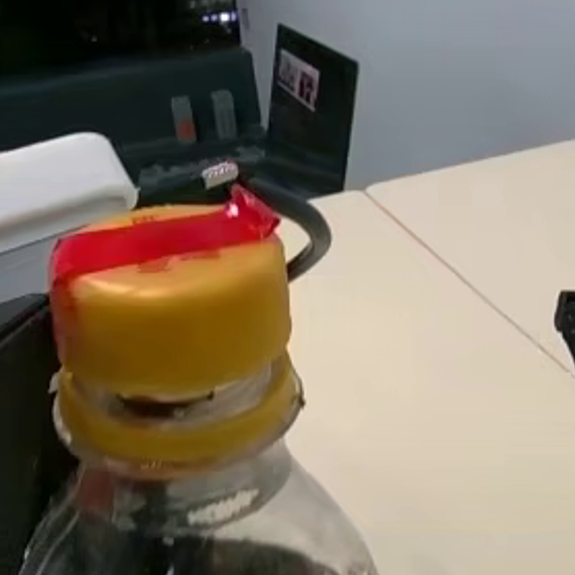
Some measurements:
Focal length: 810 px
how wide is the yellow cap @ (172, 327), more than 2.8 cm? (Y/N)
N.

Range to the yellow cap @ (172, 327) (cm)? No need to be exact.
Approximately 8 cm.

I'd like the real length of the yellow cap @ (172, 327), please. I need it in cm. No need to be exact.
Approximately 3 cm.

